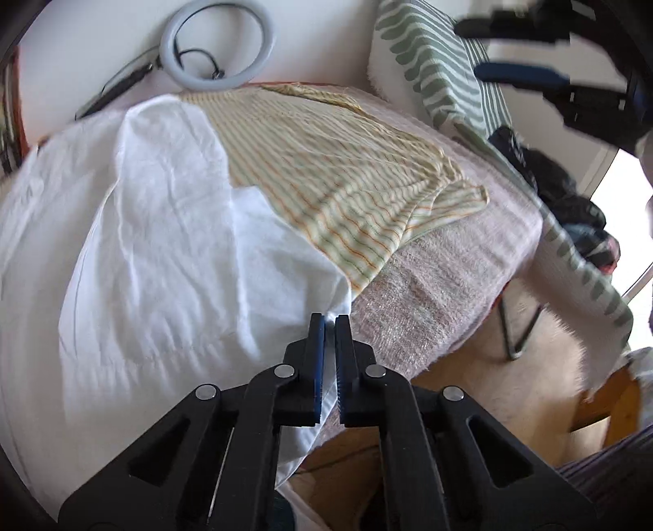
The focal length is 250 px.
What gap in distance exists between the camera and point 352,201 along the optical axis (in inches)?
7.32

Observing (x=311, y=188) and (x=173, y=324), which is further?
(x=311, y=188)

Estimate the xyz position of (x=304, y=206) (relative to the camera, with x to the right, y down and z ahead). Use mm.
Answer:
(-15, -38, 173)

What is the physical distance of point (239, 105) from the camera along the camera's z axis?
12.19 inches

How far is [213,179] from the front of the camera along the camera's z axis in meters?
0.168

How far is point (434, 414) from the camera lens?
0.061m

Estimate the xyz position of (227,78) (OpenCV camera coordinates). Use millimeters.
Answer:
(-192, -355, 364)

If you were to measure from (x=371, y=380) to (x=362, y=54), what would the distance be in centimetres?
78.0

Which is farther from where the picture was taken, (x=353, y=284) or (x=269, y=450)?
(x=353, y=284)

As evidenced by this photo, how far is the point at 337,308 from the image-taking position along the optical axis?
4.86 inches

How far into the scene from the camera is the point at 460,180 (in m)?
0.259

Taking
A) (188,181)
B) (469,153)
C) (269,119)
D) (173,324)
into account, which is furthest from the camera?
(469,153)

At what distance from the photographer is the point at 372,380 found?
0.074 m

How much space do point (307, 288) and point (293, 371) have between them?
0.055m

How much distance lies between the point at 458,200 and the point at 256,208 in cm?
20.0

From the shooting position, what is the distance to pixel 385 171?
0.746 ft

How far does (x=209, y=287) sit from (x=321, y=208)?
0.095m

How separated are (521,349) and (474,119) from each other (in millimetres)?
676

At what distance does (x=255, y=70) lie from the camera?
38.1cm

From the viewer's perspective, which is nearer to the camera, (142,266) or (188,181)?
(142,266)

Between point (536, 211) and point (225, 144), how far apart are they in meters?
0.455

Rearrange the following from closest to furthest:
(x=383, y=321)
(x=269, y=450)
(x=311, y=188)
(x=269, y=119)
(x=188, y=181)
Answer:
(x=269, y=450) < (x=383, y=321) < (x=188, y=181) < (x=311, y=188) < (x=269, y=119)

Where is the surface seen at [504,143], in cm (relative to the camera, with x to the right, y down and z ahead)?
(40.4, -26.5, 41.3)
